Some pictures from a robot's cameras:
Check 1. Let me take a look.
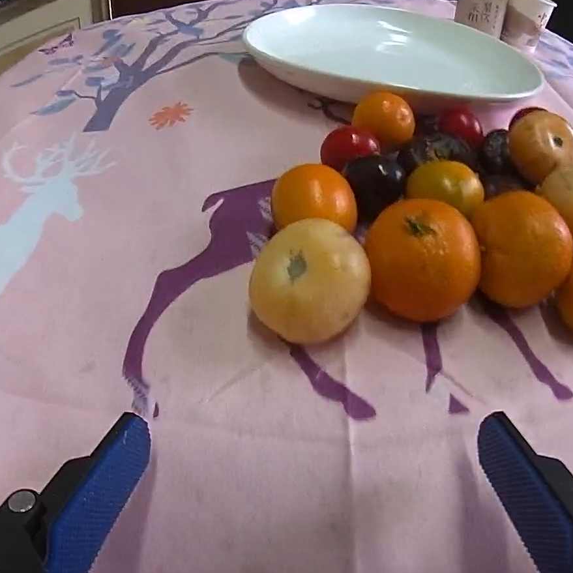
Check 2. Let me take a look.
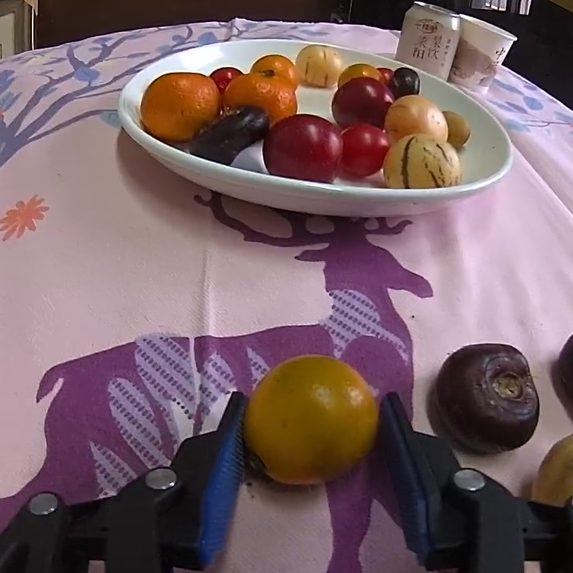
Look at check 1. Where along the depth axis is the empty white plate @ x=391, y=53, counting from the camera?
The depth is 32 cm.
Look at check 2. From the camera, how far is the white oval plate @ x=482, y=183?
Estimated at 18 cm.
